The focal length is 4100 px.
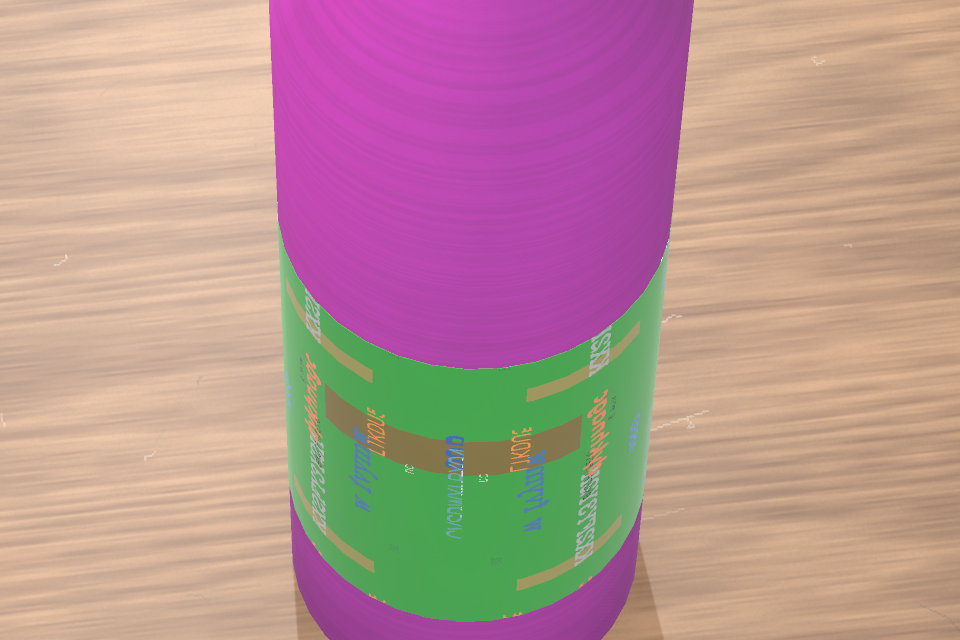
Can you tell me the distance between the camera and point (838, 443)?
106.0 cm

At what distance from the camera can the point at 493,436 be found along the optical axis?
2.992ft

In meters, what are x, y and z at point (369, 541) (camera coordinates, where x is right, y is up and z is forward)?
(-0.026, -0.052, 0.965)

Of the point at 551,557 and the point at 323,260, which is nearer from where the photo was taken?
the point at 323,260

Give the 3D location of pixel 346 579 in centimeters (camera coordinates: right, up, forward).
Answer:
(-3.2, -6.3, 99.0)

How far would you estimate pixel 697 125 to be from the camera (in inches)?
43.83

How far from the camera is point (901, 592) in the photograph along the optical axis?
1.04 metres

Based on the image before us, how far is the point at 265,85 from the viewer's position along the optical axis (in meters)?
1.12

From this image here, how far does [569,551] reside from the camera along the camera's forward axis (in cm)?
97.0

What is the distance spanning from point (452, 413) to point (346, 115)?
10.1 cm

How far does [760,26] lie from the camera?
1.13m

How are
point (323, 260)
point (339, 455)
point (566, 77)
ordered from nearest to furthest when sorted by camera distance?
1. point (566, 77)
2. point (323, 260)
3. point (339, 455)

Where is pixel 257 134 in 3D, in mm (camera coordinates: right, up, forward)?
(-60, 50, 1109)

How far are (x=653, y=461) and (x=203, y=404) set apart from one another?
0.12 meters

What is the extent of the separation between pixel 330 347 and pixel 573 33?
0.12m

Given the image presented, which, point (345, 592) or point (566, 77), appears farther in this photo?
point (345, 592)

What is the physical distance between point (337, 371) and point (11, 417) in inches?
6.86

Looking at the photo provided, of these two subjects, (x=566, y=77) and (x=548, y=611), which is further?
(x=548, y=611)

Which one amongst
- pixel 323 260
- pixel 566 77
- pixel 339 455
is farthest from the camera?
pixel 339 455

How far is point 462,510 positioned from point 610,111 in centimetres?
14.6

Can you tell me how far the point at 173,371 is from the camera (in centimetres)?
106.8

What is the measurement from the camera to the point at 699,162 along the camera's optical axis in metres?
1.11

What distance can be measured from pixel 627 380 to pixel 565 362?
3.4 centimetres
